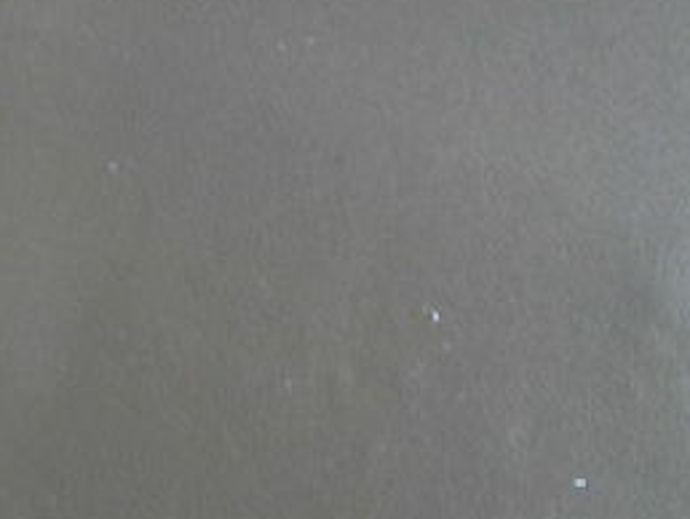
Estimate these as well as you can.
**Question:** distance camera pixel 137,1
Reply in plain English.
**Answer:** The range from the camera to pixel 137,1 is 18cm.

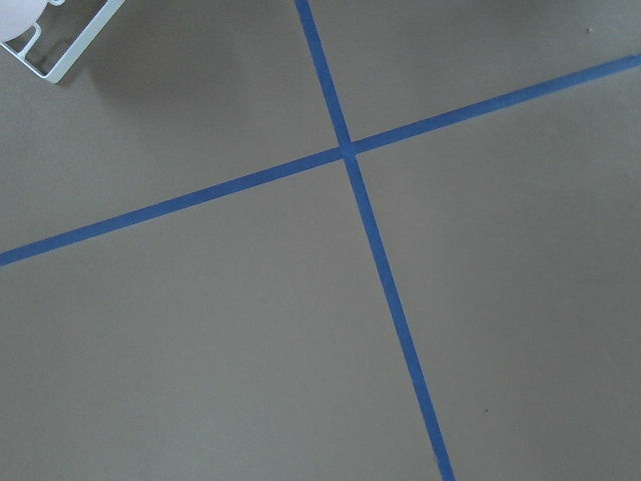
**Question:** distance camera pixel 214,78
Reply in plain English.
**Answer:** The range from the camera to pixel 214,78 is 36cm.

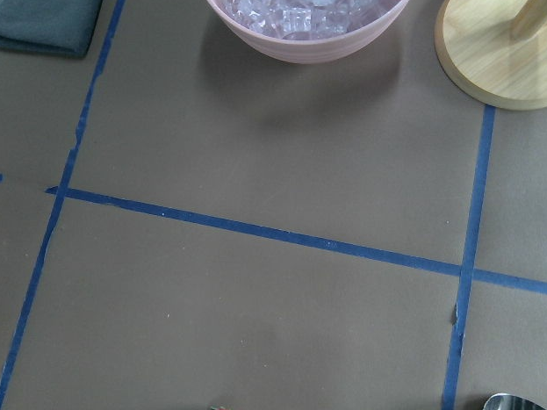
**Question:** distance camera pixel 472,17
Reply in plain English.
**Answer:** The range from the camera to pixel 472,17 is 38cm.

